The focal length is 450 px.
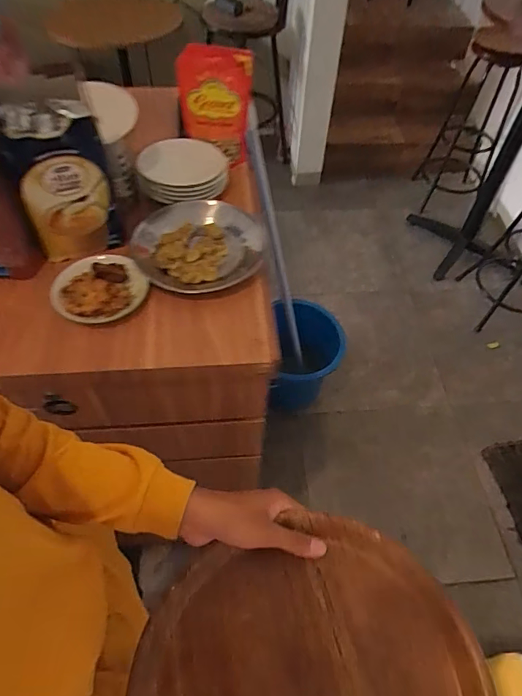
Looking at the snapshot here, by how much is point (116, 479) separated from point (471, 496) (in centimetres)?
141.3

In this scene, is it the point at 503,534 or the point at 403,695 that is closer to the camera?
the point at 403,695

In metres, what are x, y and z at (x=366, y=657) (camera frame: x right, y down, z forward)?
(0.092, 0.271, 0.397)

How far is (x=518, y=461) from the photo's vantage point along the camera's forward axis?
5.243ft

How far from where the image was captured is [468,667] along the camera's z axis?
38.1 centimetres

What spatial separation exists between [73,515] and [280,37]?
86.80 inches

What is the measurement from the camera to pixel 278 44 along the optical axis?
2034 mm

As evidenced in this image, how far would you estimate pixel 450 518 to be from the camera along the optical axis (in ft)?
4.90

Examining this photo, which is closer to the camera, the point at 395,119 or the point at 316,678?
the point at 316,678

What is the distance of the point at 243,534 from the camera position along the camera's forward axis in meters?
0.42

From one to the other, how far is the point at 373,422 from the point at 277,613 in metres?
1.34

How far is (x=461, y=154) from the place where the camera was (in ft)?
7.68

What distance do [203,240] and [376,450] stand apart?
114.6cm

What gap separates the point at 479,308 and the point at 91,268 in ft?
5.89

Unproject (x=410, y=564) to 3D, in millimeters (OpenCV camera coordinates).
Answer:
(139, 201, 421)

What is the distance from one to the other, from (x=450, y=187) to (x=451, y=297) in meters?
0.83

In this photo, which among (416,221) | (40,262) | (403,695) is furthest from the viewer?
(416,221)

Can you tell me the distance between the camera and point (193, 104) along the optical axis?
0.84 meters

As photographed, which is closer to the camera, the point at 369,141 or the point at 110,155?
the point at 110,155

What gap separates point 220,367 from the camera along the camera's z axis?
626 mm

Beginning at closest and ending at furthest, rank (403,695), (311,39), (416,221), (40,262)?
1. (403,695)
2. (40,262)
3. (311,39)
4. (416,221)

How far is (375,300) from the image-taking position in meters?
2.05

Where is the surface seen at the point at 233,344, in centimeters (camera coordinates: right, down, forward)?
(-3.9, -0.5, 64.5)
